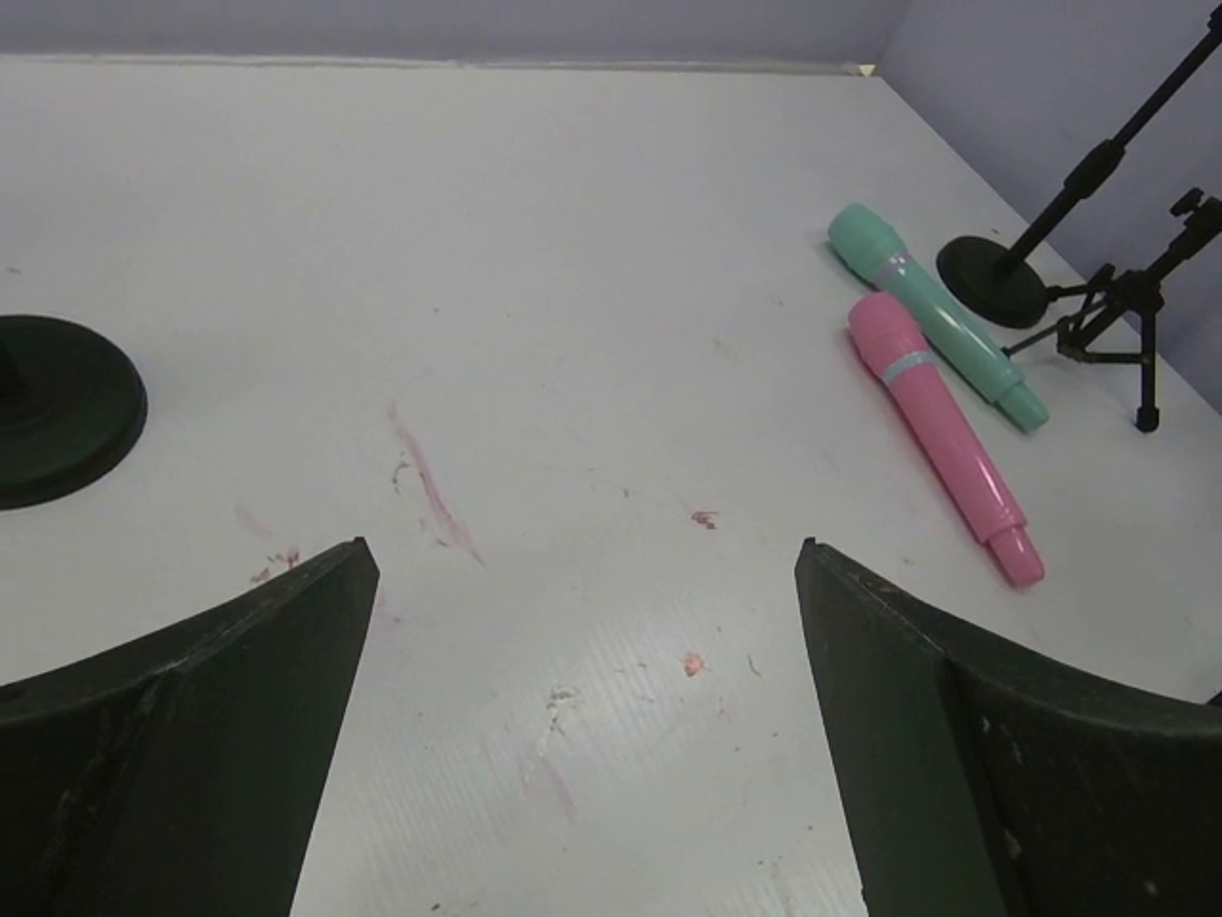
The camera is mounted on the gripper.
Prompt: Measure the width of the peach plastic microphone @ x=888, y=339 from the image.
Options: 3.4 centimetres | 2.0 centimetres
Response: 3.4 centimetres

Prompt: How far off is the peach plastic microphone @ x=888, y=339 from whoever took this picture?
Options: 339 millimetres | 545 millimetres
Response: 545 millimetres

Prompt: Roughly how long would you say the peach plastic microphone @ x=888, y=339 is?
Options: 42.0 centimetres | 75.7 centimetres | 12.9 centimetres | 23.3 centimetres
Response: 23.3 centimetres

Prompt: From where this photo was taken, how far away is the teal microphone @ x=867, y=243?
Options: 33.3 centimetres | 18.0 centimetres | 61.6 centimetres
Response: 61.6 centimetres

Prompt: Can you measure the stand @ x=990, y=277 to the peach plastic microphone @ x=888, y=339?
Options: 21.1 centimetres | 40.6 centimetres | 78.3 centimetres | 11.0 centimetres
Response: 21.1 centimetres

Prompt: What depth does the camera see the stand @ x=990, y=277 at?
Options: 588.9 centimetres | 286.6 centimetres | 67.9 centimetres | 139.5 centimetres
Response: 67.9 centimetres

